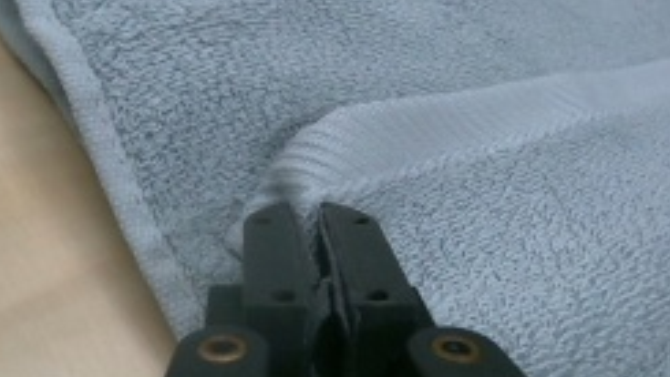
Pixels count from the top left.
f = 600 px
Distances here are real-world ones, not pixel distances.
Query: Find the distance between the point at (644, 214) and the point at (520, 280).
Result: 7.2 cm.
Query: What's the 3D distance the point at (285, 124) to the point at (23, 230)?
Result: 6.5 cm.
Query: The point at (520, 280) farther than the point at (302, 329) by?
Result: 6.7 cm.
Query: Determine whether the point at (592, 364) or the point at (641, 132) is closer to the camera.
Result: The point at (592, 364).
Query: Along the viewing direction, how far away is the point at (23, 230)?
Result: 10.7 cm.
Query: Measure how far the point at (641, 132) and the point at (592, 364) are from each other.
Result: 11.5 cm.
